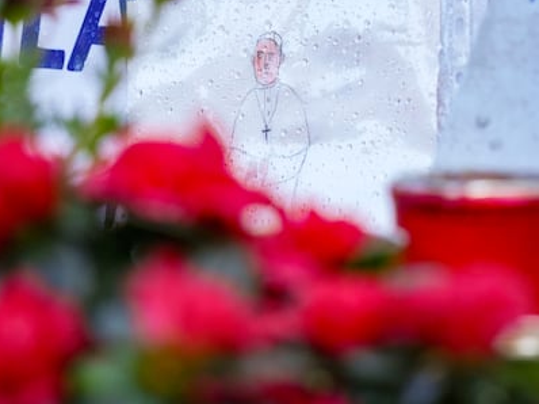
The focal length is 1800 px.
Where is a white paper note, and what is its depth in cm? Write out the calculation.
Location: (318, 83)
Edge pixels: (129, 80), (435, 77)
Size in pixels = sqrt((435 - 129)**2 + (80 - 77)**2) = 306 px
True size ~ 21.8 cm
Distance from the camera = focal length * true size / size in pixels = 1800 * 21.8 / 306 = 128.2 cm
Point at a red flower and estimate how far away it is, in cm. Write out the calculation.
Location: (175, 183)
Edge pixels: (92, 172), (268, 198)
Size in pixels = sqrt((268 - 92)**2 + (198 - 172)**2) = 178 px
True size ~ 6.9 cm
Distance from the camera = focal length * true size / size in pixels = 1800 * 6.9 / 178 = 69.8 cm
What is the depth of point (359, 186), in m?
1.26
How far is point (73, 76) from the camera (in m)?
1.37
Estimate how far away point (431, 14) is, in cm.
124.7
